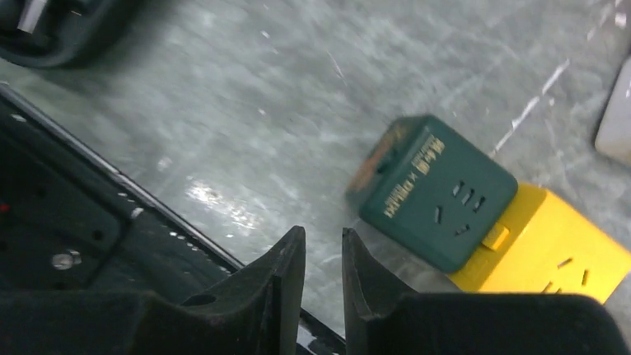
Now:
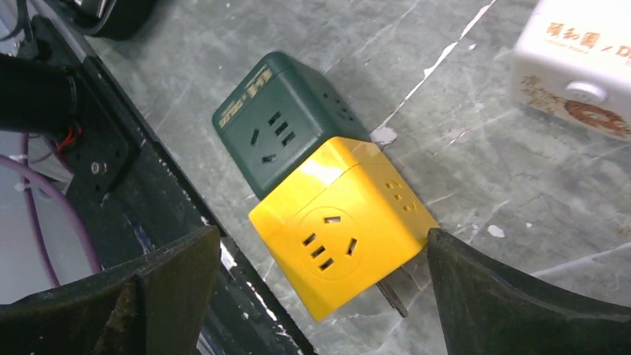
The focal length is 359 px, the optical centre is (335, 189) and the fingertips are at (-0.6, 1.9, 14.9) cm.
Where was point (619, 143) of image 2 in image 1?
out of view
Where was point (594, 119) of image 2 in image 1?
out of view
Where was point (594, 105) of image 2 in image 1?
out of view
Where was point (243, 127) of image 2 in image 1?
[420, 208]
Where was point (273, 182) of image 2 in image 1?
[472, 250]
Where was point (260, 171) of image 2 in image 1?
[454, 245]
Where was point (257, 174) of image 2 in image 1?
[449, 249]
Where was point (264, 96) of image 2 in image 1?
[440, 171]
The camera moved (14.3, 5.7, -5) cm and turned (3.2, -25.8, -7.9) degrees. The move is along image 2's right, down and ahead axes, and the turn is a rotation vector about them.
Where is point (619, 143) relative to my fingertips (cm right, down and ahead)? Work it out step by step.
Match in image 1: out of view, so can't triangulate
Depth ≈ 16.0 cm
Right of the camera ≈ 12.9 cm
Down from the camera ≈ -2.1 cm
Offset = (right, down, depth) − fingertips = (12.9, -2.1, 16.0) − (-0.6, 1.9, 14.9) = (13.5, -4.0, 1.1) cm
Between the fingers? no
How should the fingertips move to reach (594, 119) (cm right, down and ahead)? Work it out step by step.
Match in image 1: out of view, so can't triangulate
Depth ≈ 14.4 cm
Right of the camera = (x − centre x) × depth / focal length = (594 − 335) × 14.4 / 359 = 10.4 cm
Down from the camera = (y − centre y) × depth / focal length = (119 − 189) × 14.4 / 359 = -2.8 cm
Offset = (right, down, depth) − fingertips = (10.4, -2.8, 14.4) − (-0.6, 1.9, 14.9) = (11.0, -4.7, -0.5) cm
Between the fingers? no
